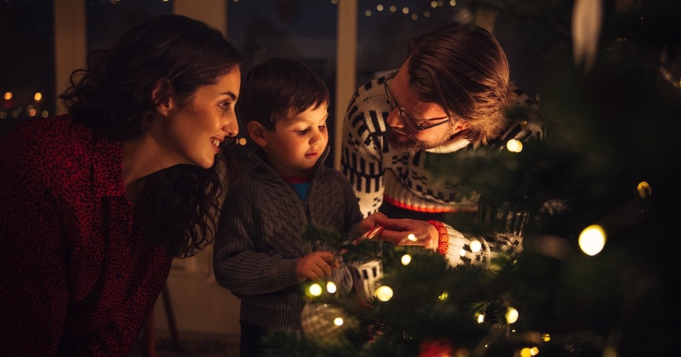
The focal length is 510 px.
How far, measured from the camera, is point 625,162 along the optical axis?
0.46 meters

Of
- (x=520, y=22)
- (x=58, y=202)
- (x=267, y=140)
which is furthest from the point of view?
(x=267, y=140)

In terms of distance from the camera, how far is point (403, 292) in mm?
584

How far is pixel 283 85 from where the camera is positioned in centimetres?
112

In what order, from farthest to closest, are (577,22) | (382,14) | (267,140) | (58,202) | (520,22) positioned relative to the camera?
(382,14) → (267,140) → (58,202) → (520,22) → (577,22)

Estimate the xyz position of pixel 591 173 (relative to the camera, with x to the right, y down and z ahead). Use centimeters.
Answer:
(23, 0, 47)

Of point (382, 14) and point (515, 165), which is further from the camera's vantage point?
point (382, 14)

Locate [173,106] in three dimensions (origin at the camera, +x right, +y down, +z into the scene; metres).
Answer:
(-0.34, -0.15, 1.03)

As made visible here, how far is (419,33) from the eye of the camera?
2.18 meters

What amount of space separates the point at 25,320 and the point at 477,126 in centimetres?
106

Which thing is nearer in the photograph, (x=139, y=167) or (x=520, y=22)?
(x=520, y=22)

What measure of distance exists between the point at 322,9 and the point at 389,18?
0.30 m

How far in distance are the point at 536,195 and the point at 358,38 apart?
5.96 ft

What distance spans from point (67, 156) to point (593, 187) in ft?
3.03

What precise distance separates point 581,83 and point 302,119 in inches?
28.7

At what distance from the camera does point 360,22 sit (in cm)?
223

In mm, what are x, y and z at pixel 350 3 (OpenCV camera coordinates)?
(45, -746, 2182)

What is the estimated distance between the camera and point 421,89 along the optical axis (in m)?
1.21

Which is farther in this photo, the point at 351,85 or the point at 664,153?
the point at 351,85

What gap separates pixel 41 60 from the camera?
2420mm

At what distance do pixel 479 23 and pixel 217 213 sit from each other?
3.22ft

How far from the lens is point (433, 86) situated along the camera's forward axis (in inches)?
47.3

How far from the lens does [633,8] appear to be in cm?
48
